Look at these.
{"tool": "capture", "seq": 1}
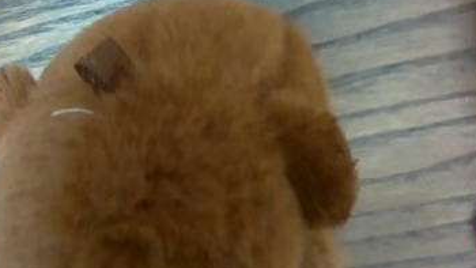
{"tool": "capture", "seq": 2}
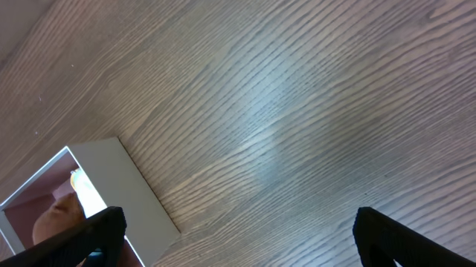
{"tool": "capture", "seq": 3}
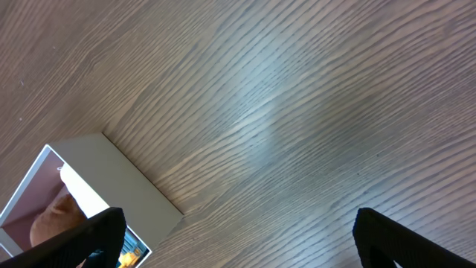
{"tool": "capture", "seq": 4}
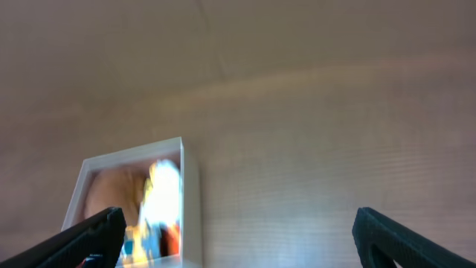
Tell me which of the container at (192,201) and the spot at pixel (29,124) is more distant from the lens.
The spot at pixel (29,124)
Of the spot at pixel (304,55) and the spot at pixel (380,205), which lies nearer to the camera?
The spot at pixel (380,205)
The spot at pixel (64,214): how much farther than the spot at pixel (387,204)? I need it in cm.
12.1 cm
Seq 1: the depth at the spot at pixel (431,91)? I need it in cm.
13.1 cm
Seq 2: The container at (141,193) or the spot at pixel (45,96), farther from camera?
The spot at pixel (45,96)
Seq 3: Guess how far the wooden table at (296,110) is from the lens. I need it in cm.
31.4 cm
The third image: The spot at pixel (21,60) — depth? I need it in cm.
40.5 cm
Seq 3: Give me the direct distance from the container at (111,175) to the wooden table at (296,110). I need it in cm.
26.8 cm
